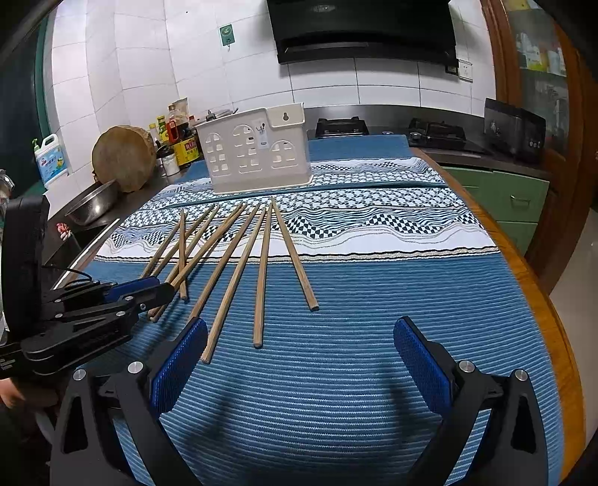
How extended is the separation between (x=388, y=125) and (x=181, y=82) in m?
1.175

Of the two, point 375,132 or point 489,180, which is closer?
point 489,180

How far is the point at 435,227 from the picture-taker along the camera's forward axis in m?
0.246

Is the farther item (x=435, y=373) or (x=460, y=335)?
(x=460, y=335)

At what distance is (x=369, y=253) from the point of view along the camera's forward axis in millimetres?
229

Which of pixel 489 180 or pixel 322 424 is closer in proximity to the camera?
pixel 322 424

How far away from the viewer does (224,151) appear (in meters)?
0.359

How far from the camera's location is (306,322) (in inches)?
7.04

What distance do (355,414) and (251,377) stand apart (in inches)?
3.03

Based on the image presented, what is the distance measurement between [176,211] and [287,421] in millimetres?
410

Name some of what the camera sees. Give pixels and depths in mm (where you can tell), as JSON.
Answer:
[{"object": "metal bowl", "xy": [93, 203]}, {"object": "black appliance", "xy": [514, 129]}, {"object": "round wooden board", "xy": [125, 157], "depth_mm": 665}, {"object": "gas stove", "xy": [437, 135], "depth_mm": 716}]

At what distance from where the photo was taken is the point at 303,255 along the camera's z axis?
0.243 m

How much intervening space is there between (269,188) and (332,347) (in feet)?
0.995

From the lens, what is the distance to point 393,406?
0.372 feet

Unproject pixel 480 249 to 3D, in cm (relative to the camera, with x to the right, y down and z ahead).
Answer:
(20.9, -0.5, 20.2)

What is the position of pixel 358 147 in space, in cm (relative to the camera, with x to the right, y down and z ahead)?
(15.2, -26.9, 52.2)

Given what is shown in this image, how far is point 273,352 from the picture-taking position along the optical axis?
16.1 cm

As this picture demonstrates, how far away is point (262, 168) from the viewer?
1.207 ft
